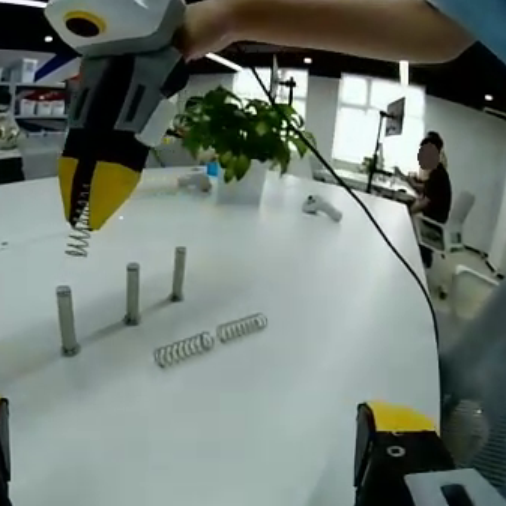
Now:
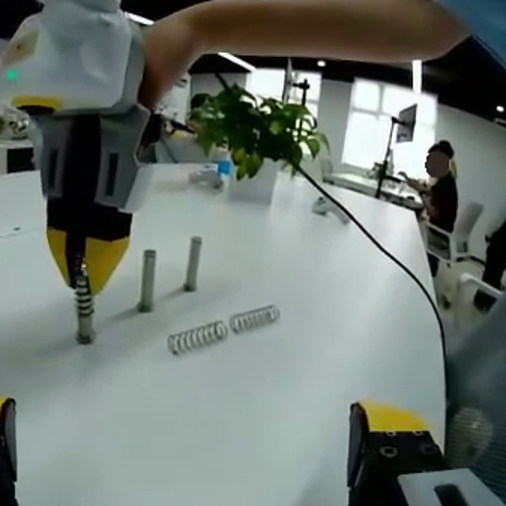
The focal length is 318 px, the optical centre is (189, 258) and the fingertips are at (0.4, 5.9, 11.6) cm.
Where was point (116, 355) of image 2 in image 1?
[103, 367]
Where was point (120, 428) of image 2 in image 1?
[109, 441]
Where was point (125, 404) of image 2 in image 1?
[112, 417]
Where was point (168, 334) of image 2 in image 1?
[154, 347]
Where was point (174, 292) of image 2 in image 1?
[161, 302]
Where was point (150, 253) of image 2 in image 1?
[134, 266]
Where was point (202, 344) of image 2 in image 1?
[189, 355]
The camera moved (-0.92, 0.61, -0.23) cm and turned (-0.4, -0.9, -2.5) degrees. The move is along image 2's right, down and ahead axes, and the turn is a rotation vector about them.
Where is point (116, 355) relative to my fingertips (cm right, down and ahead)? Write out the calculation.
Match in image 1: (103, 367)
Lens distortion: too large to triangulate
Depth ≈ 23.2 cm
Right of the camera ≈ -5.6 cm
Down from the camera ≈ 7.4 cm
From the fingertips = (right, down, depth) − fingertips = (-5.6, 7.4, 23.2) − (0.4, 5.9, 11.6) = (-6.0, 1.5, 11.6) cm
Between the fingers? no
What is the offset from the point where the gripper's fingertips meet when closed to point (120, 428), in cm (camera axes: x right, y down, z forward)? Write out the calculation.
Match in image 1: (109, 441)
Lens distortion: too large to triangulate
Depth ≈ 17.0 cm
Right of the camera ≈ -4.2 cm
Down from the camera ≈ 10.3 cm
From the fingertips = (right, down, depth) − fingertips = (-4.2, 10.3, 17.0) − (0.4, 5.9, 11.6) = (-4.6, 4.4, 5.4) cm
Between the fingers? no
